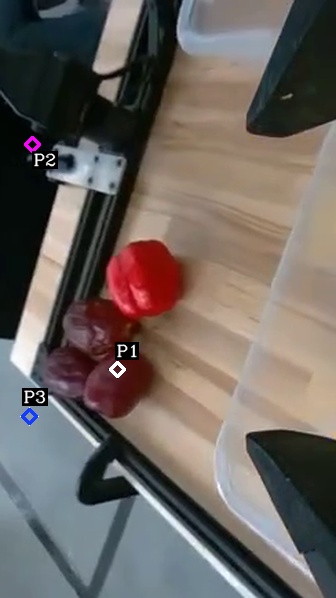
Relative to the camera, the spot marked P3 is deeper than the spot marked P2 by one hundred one centimetres.
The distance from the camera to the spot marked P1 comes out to fifty-one centimetres.
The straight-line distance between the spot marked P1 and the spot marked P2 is one hundred eighteen centimetres.
